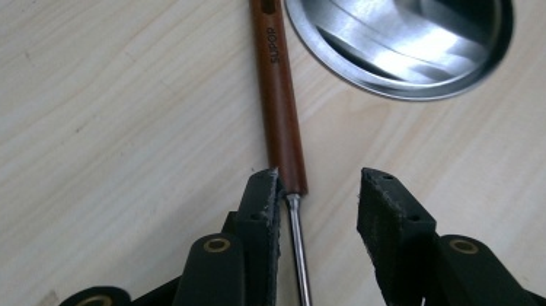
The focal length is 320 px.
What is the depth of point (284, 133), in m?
0.16
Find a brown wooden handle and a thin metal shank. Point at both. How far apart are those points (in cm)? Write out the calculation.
Brown wooden handle: at (284, 152), depth ≈ 15.8 cm
Thin metal shank: at (293, 198), depth ≈ 15.6 cm
Gap across the image ≈ 2.3 cm
Depth gap = 15.8 − 15.6 = 0.2 cm
Straight-line distance = √(gap across the image² + depth gap²) = √(2.3² + 0.2²) = 2.3 cm
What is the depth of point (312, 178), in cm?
16.5
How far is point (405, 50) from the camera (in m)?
0.18
